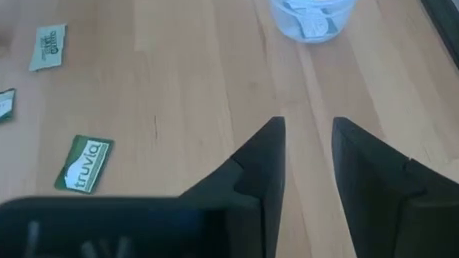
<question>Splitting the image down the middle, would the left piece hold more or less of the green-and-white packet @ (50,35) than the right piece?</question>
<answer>more</answer>
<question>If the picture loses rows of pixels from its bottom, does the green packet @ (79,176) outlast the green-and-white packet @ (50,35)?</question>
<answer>no</answer>
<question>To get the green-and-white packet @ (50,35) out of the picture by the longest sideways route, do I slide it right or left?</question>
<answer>right</answer>
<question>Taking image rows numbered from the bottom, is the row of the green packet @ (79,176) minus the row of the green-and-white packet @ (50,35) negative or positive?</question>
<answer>negative</answer>
